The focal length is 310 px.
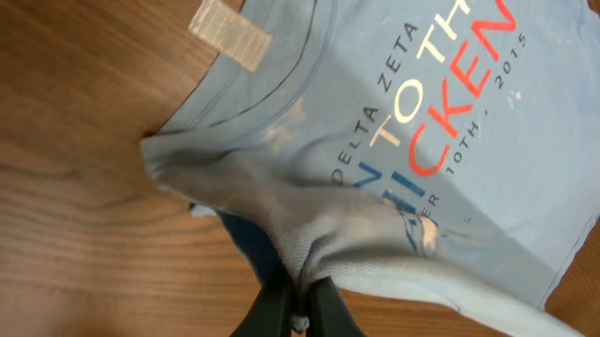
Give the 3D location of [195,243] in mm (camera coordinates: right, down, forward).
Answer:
(-80, 57, 230)

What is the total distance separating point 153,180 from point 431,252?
0.307 meters

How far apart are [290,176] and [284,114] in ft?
0.164

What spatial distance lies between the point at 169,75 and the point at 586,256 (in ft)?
2.487

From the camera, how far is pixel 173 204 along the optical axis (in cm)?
21.5

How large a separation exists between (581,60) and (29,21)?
21.23 inches

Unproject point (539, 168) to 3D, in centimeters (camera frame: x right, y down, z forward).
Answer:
(32.3, -0.1, 40.9)

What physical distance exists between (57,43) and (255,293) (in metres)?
0.226

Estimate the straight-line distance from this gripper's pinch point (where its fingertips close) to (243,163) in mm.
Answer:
140

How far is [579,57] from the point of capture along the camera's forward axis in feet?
1.218

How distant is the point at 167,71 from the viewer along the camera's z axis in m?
0.189

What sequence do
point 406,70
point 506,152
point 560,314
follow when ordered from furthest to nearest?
point 560,314 > point 506,152 > point 406,70

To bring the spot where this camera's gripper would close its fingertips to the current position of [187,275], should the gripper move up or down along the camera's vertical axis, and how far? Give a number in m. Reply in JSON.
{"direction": "down", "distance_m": 0.049}

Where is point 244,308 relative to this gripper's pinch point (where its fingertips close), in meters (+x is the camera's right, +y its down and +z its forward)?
(-0.049, 0.089, 0.172)

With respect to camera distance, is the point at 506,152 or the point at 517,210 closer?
the point at 506,152

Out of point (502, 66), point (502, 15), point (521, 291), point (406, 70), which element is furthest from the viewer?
point (521, 291)

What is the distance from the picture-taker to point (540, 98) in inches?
14.30

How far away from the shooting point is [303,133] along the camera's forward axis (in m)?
0.241

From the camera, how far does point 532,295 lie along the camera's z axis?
51.9 centimetres

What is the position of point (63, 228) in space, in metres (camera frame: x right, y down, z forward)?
(-0.150, 0.037, 0.190)

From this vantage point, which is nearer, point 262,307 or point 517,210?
point 262,307

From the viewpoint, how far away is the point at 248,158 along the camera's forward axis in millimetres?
226

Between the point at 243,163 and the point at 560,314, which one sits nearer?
the point at 243,163

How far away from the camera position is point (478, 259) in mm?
409

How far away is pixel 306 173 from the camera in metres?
0.253

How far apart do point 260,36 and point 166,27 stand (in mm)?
58

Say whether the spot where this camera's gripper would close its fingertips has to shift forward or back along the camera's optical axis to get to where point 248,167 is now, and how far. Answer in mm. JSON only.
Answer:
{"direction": "forward", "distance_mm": 130}
